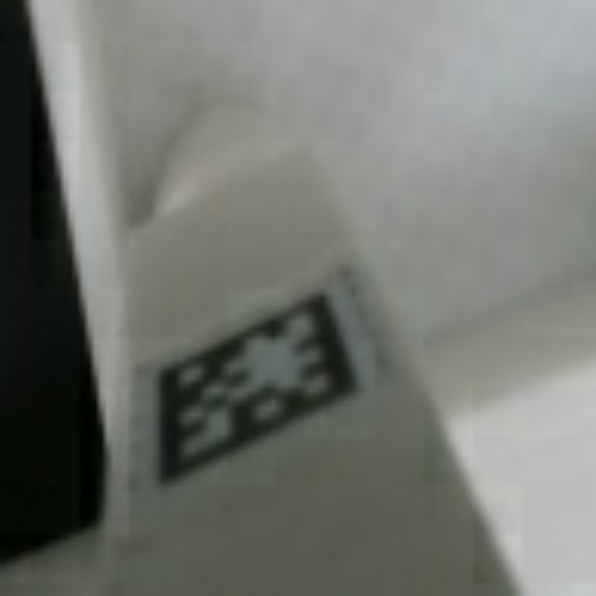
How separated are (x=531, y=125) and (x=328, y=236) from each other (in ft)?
0.258

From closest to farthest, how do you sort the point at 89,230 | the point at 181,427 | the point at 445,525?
the point at 445,525, the point at 181,427, the point at 89,230

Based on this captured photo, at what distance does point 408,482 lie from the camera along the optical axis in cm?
8.1

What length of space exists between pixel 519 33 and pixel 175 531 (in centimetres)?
12.3

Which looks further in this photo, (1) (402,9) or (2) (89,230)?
(1) (402,9)

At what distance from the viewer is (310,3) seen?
0.184 m

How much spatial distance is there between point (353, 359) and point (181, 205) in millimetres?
58

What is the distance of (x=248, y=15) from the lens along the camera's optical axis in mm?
183

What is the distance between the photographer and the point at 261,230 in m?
0.133

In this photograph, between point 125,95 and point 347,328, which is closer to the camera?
point 347,328

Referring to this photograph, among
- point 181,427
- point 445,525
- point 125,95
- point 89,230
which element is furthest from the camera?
point 125,95

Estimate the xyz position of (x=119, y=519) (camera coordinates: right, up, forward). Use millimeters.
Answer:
(-17, -12, 92)

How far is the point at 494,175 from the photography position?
0.193 meters

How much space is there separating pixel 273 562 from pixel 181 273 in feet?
0.151

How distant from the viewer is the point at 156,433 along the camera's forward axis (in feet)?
0.337

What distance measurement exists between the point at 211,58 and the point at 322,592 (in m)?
0.118

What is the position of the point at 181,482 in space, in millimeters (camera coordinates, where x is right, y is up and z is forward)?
(-11, -10, 93)

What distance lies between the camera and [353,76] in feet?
0.614

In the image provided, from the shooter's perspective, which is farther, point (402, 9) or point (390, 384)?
point (402, 9)

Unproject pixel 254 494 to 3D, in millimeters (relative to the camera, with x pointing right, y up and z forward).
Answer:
(-4, -10, 87)

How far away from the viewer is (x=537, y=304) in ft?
0.641

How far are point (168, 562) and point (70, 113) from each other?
8.3cm

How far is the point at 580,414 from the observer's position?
175mm
